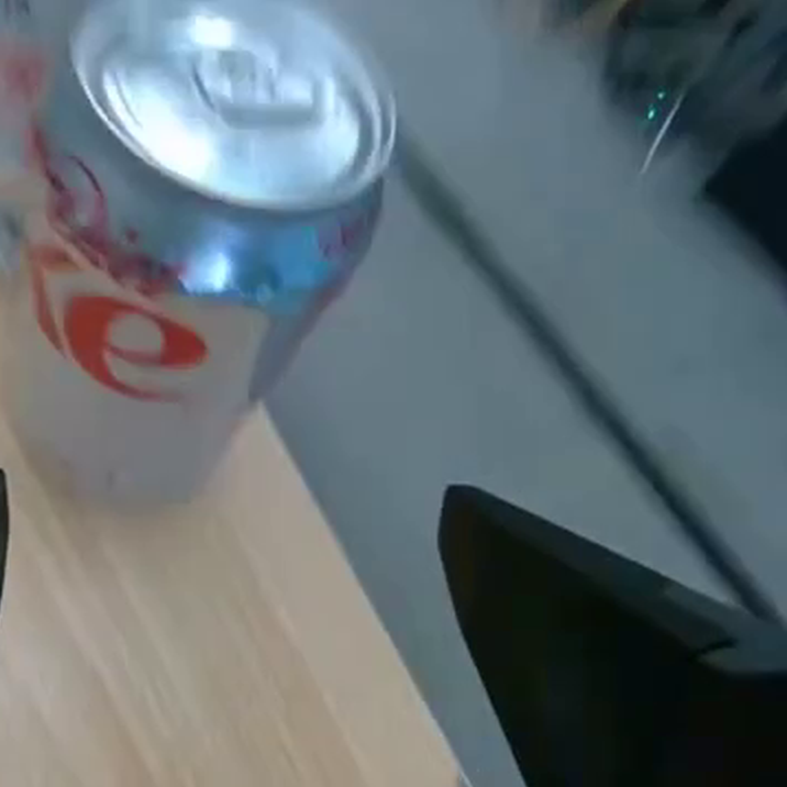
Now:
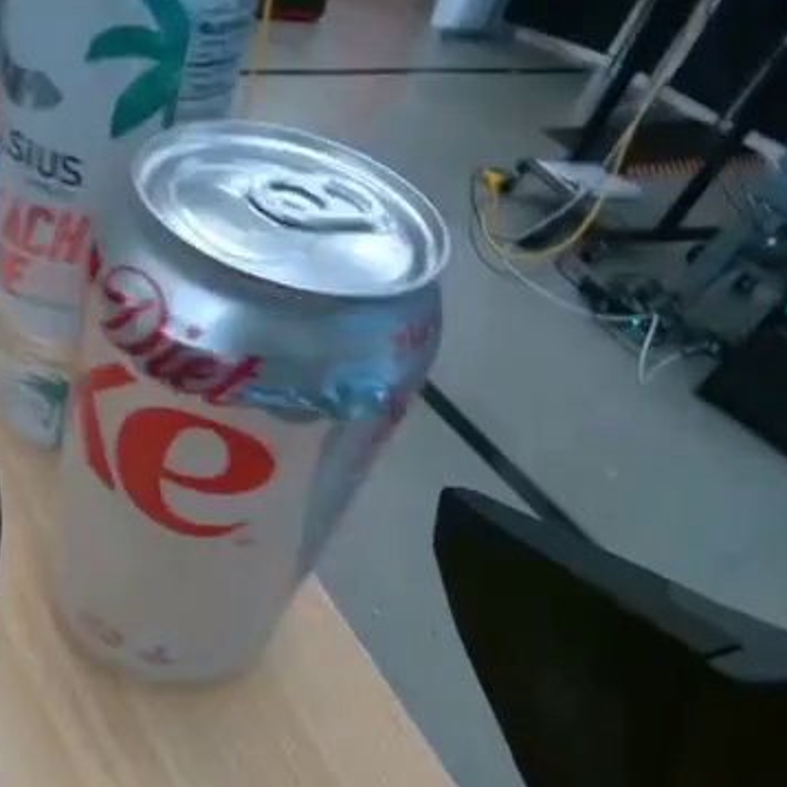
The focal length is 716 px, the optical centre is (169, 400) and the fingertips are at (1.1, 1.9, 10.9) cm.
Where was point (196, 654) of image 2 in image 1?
[144, 483]
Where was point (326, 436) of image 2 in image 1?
[258, 325]
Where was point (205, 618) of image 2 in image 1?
[148, 457]
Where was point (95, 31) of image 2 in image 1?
out of view
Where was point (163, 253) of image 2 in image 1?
[103, 149]
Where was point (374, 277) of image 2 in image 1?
[314, 175]
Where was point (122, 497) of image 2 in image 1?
[69, 360]
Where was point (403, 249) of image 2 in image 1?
[349, 136]
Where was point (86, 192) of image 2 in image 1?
[37, 24]
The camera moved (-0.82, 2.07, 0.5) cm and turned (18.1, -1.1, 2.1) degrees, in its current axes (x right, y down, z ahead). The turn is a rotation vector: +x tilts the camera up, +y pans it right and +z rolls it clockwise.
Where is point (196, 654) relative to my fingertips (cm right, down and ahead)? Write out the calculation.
Match in image 1: (144, 483)
Lens distortion: small
Corrected for the turn = (144, 483) rotated by (-18.1, 1.1, -2.1) degrees = (164, 730)
Parallax in y = 730 − 654 = 76 px
Pixels from centre = 730 − 400 = 330 px
Depth = (focal length × move down − pixels from centre × move ahead) / parallax = (716 × 2.07 − 330 × 0.5) / 76 = (1482.12 − 165) / 76 = 1317.12 / 76 = 17.3 cm
Right of the camera = (x − centre x) × depth / focal length = (196 − 169) × 17.3 / 716 = 0.7 cm
Down from the camera = (y − centre y) × depth / focal length = (654 − 400) × 17.3 / 716 = 6.1 cm
From the fingertips = (right, down, depth) − fingertips = (0.7, 6.1, 17.3) − (1.1, 1.9, 10.9) = (-0.4, 4.2, 6.4) cm
If I closed now, would that point be between the fingertips? no
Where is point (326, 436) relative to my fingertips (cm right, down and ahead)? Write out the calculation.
Match in image 1: (258, 325)
Lens distortion: small
Corrected for the turn = (258, 325) rotated by (-18.1, 1.1, -2.1) degrees = (275, 550)
Parallax in y = 550 − 436 = 114 px
Pixels from centre = 550 − 400 = 150 px
Depth = (focal length × move down − pixels from centre × move ahead) / parallax = (716 × 2.07 − 150 × 0.5) / 114 = (1482.12 − 75) / 114 = 1407.12 / 114 = 12.3 cm
Right of the camera = (x − centre x) × depth / focal length = (326 − 169) × 12.3 / 716 = 2.7 cm
Down from the camera = (y − centre y) × depth / focal length = (436 − 400) × 12.3 / 716 = 0.6 cm
From the fingertips = (right, down, depth) − fingertips = (2.7, 0.6, 12.3) − (1.1, 1.9, 10.9) = (1.6, -1.3, 1.4) cm
If I closed now, would that point be between the fingertips? no
